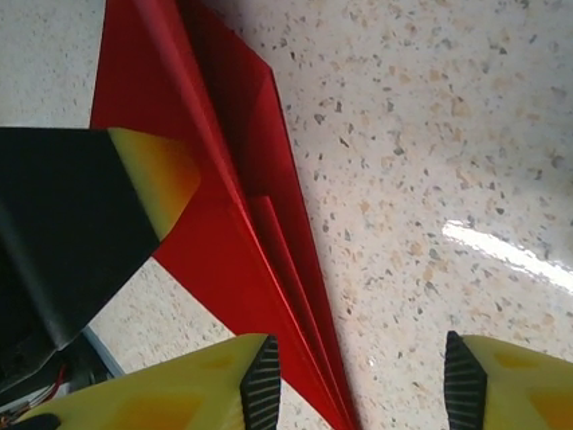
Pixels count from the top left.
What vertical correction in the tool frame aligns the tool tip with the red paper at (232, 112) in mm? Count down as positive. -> -7
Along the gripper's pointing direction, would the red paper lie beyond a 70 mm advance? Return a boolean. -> True
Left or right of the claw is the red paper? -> left
